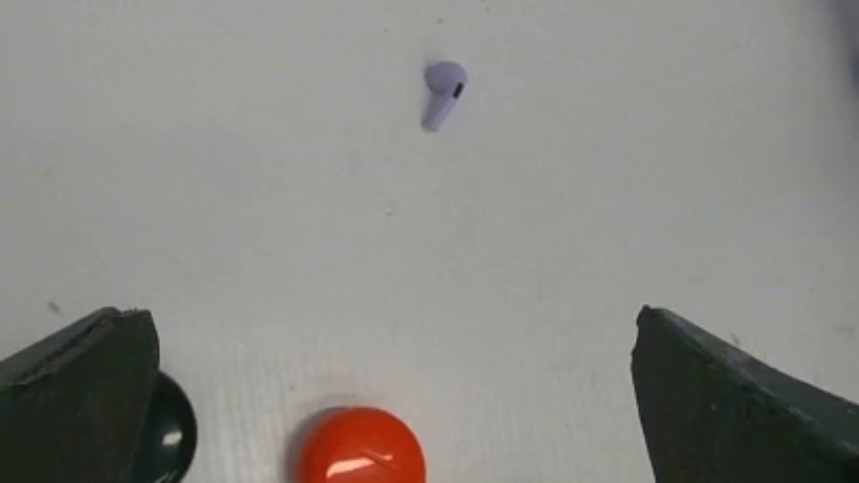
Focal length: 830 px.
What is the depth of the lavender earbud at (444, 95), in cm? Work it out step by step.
Physical size ≈ 2.8 cm
Edge pixels: (444, 121), (446, 62)
Size in pixels = √((446 - 444)² + (121 - 62)²) = 59 px
Depth = focal length × physical size / size in pixels = 830 × 2.8 / 59 = 39.4 cm
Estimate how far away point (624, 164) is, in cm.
40.8
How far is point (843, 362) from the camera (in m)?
0.45
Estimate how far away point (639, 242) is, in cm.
40.0
